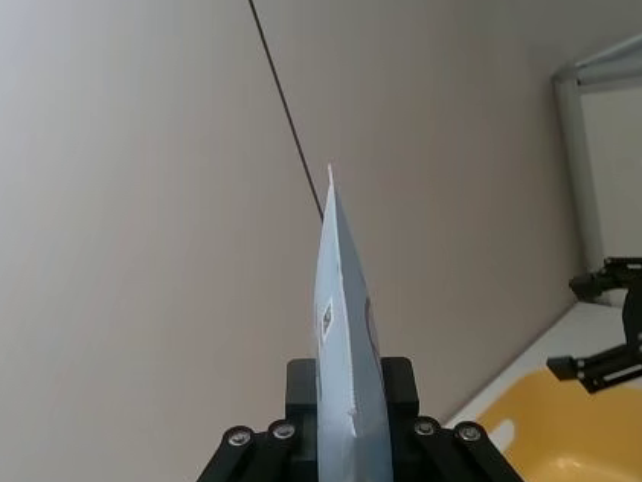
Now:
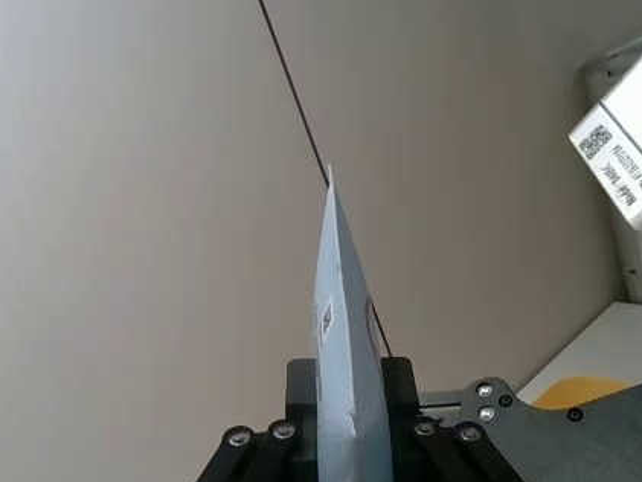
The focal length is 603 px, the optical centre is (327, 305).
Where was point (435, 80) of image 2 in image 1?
[415, 84]
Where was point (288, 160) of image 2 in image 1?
[275, 159]
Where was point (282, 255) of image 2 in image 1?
[268, 251]
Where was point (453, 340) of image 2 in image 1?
[428, 335]
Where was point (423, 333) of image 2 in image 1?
[400, 328]
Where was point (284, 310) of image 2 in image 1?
[268, 304]
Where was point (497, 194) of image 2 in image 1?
[472, 195]
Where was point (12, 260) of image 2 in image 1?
[8, 251]
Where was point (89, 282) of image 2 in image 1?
[81, 275]
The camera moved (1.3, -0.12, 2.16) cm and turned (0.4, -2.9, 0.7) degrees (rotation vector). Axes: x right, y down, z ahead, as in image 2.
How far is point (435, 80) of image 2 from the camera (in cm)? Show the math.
Match in image 1: (415, 84)
Lens distortion: small
Corrected for the turn = (415, 84) rotated by (-0.4, 2.9, -0.7) degrees = (443, 86)
Disparity in x = 443 − 435 = 8 px, too small to triangulate
Depth by eye ≈ 63.9 cm
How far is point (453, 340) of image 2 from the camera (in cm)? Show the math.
Match in image 1: (428, 335)
Lens distortion: small
Corrected for the turn = (428, 335) rotated by (-0.4, 2.9, -0.7) degrees = (460, 338)
Disparity in x = 460 − 453 = 7 px, too small to triangulate
Depth by eye ≈ 72.4 cm
